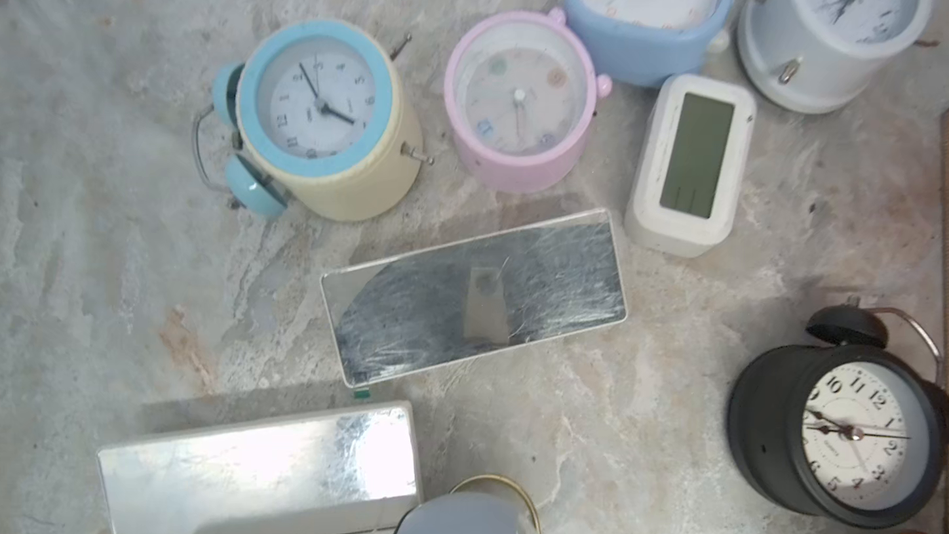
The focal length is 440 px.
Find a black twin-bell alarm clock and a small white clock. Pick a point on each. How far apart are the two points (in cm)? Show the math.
Black twin-bell alarm clock: pixel (840, 426), depth ≈ 21.7 cm
Small white clock: pixel (687, 185), depth ≈ 24.0 cm
Gap across the image ≈ 13.5 cm
Depth gap = 24.0 − 21.7 = 2.3 cm
Straight-line distance = √(gap across the image² + depth gap²) = √(13.5² + 2.3²) = 13.7 cm
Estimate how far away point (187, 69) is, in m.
0.271
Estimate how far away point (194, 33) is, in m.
0.273
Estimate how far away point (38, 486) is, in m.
0.247
